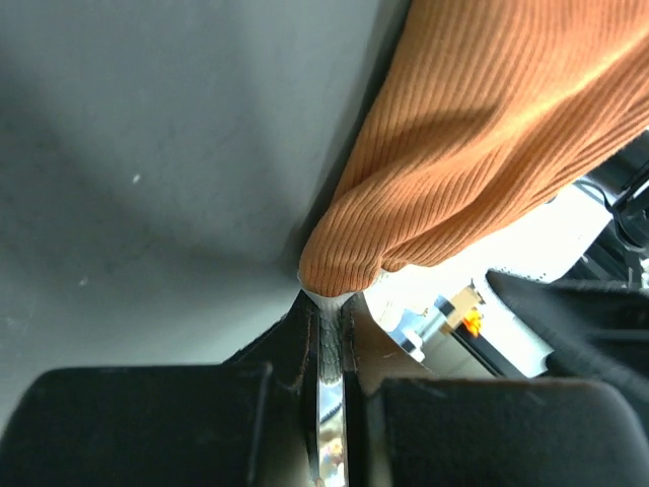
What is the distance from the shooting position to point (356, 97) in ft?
0.295

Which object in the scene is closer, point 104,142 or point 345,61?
point 104,142

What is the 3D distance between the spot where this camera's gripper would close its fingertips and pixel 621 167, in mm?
363

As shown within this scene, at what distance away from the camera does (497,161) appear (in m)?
0.103

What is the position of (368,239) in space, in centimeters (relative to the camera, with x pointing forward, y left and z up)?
(11.5, -1.1, 0.1)

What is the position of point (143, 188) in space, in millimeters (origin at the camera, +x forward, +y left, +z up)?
(65, 31, 9)

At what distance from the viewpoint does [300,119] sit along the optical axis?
0.081 metres

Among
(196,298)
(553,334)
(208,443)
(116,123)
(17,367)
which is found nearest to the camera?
(208,443)

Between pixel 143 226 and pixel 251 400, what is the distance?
1.96 inches

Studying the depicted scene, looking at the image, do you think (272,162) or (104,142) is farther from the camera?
(272,162)

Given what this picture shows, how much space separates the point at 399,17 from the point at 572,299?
0.430ft

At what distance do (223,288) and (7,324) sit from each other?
0.051 meters

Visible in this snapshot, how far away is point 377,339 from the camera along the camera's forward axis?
94 mm

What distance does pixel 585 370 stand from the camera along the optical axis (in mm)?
136

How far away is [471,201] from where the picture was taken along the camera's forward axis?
4.41 inches

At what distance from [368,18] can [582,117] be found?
0.208 ft

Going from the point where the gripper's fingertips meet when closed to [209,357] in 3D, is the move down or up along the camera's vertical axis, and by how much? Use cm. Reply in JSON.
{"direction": "down", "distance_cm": 2.1}

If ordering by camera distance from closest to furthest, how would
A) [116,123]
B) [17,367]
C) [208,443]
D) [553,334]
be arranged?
[208,443], [116,123], [17,367], [553,334]

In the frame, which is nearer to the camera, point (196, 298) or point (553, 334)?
point (196, 298)

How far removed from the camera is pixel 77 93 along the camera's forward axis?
1.87 inches

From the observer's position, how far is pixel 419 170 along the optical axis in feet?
0.326

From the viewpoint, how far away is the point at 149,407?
1.27 inches

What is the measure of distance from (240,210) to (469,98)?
56 millimetres

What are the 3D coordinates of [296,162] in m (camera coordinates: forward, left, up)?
(0.092, 0.008, 0.019)

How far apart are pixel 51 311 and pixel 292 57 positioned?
0.062 metres

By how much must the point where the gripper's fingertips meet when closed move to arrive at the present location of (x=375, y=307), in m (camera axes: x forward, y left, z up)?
(0.006, -0.017, -0.006)

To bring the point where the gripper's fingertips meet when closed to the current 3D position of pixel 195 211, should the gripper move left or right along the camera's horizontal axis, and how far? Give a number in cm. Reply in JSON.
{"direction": "left", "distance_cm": 2.8}
